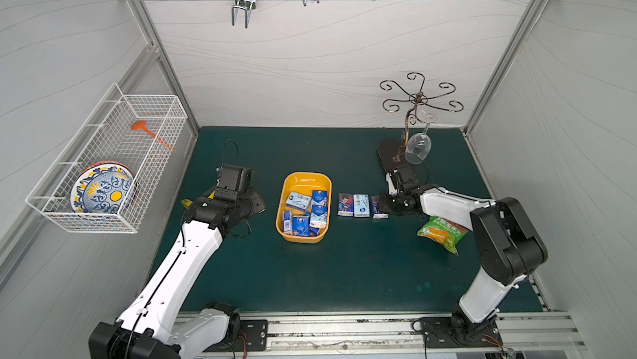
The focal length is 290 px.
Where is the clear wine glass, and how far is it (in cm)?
(417, 148), 90.3 cm
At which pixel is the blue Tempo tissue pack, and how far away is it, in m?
(300, 224), 0.901 m
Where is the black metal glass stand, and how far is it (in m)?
(392, 157), 1.119 m
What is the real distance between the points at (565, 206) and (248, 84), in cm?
107.3
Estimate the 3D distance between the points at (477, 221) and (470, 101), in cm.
81.5
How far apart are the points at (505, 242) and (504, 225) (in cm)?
6.6
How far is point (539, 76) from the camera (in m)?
0.88
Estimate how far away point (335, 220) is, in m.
0.99
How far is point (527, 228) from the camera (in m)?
0.51
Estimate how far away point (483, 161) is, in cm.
119.0
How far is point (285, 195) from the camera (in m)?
0.97
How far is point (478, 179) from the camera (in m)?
1.09
